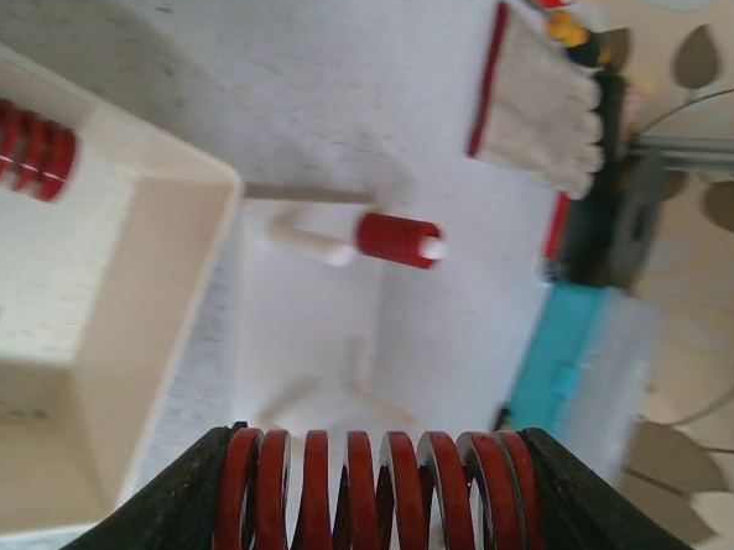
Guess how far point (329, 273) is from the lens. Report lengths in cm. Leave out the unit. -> 31.8
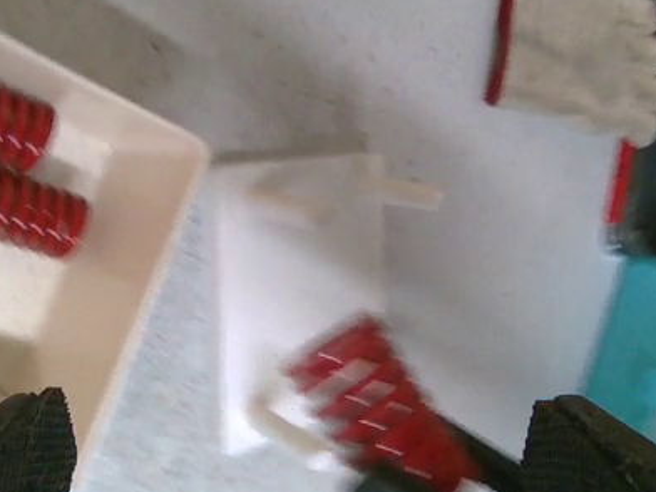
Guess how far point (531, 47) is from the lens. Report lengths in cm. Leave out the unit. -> 48.3
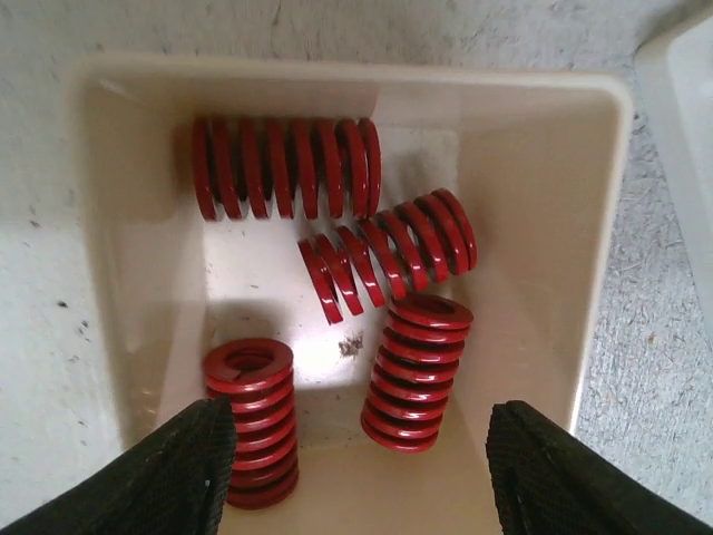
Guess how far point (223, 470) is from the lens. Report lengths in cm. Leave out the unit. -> 8.8
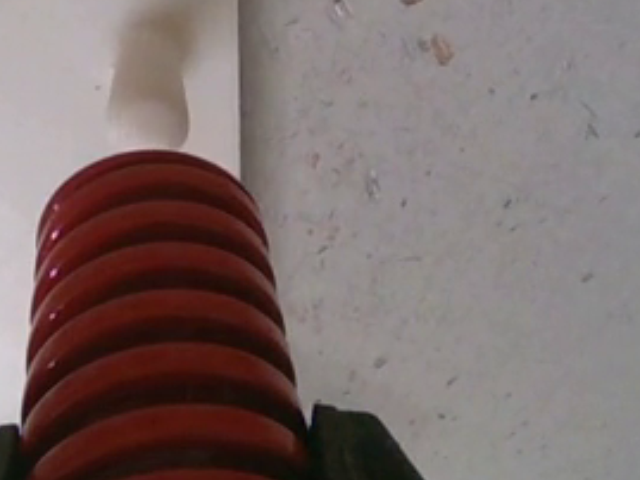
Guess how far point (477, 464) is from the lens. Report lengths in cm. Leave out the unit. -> 27.1
